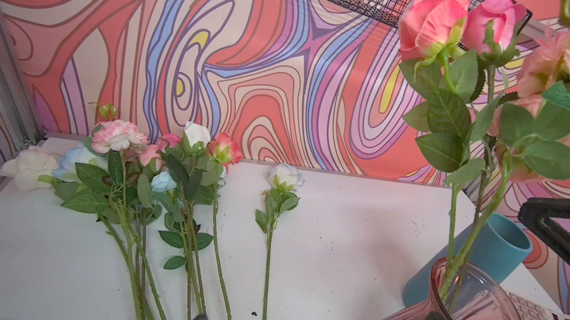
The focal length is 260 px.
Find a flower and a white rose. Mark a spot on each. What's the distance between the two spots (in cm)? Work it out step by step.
Flower: pixel (36, 162), depth ≈ 39.1 cm
White rose: pixel (285, 177), depth ≈ 57.8 cm
Gap in the image plane ≈ 35.5 cm
Depth gap = 57.8 - 39.1 = 18.7 cm
Distance = √(gap in the image plane² + depth gap²) = √(35.5² + 18.7²) = 40.1 cm
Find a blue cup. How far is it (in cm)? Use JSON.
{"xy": [502, 246], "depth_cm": 35.7}
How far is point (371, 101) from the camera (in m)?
0.673
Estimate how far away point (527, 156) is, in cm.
22.1
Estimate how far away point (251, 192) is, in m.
0.577
